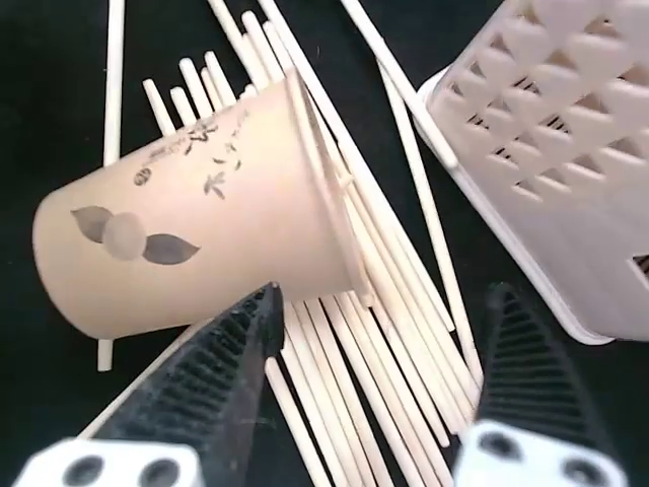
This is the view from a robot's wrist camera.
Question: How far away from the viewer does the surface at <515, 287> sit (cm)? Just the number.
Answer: 19.4

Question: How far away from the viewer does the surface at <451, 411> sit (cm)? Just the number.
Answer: 18.2

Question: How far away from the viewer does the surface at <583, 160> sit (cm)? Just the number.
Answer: 14.2

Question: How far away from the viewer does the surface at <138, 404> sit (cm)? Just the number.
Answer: 8.7

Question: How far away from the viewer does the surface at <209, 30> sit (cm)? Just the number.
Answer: 18.5

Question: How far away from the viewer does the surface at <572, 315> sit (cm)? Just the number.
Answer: 19.3

